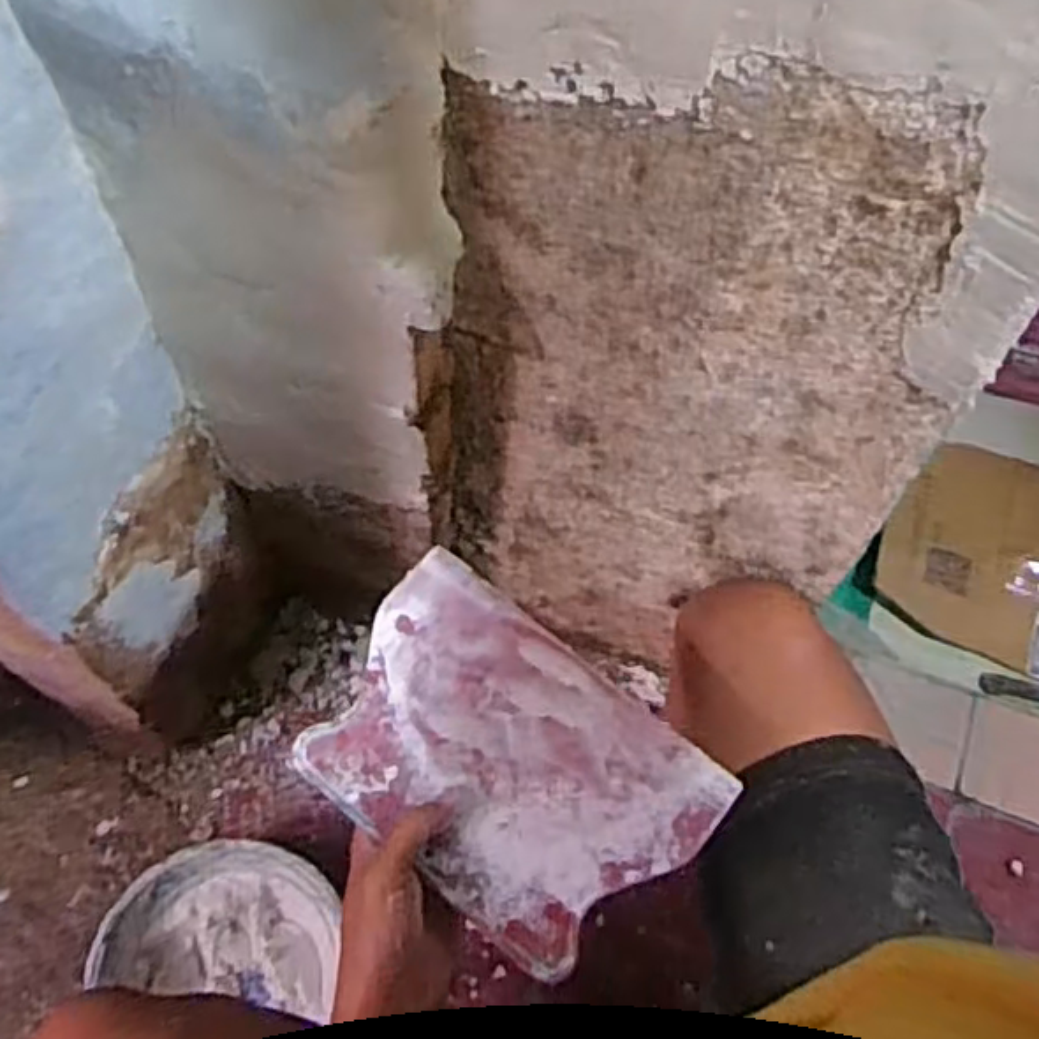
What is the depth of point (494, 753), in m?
0.557
